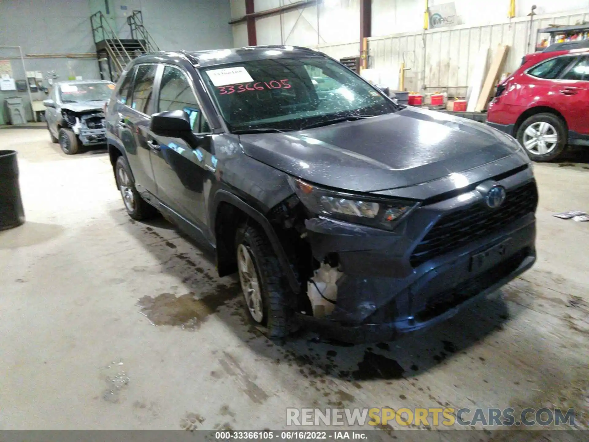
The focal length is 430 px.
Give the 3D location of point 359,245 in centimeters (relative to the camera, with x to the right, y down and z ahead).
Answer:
(27, 10, 181)

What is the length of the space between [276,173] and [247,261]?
25.6 inches

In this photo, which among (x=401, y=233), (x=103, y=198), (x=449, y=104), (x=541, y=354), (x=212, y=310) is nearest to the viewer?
(x=401, y=233)

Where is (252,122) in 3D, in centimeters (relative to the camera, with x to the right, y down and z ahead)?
(-25, -59, 256)

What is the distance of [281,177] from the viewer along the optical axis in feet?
6.61

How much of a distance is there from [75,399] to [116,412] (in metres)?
0.28

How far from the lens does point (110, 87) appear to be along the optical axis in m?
10.0

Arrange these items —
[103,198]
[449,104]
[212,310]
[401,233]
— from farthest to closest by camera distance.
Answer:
1. [449,104]
2. [103,198]
3. [212,310]
4. [401,233]

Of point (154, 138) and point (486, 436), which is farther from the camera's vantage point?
point (154, 138)

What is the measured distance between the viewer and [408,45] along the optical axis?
1121 cm

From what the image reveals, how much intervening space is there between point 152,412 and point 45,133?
1321 centimetres

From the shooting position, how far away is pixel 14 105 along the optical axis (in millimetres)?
15438

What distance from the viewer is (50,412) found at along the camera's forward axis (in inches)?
83.1

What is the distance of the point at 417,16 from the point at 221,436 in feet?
39.1

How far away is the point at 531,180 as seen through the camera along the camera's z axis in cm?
226

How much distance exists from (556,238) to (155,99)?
11.7 ft

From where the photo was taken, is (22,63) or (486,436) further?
(22,63)

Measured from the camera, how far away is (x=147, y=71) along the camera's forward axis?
3.70 meters

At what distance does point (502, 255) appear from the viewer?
85.5 inches

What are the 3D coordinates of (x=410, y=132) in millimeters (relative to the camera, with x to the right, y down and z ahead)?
(656, -500, 2412)

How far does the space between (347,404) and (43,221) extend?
4372 mm

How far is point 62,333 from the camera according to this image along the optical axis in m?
2.76
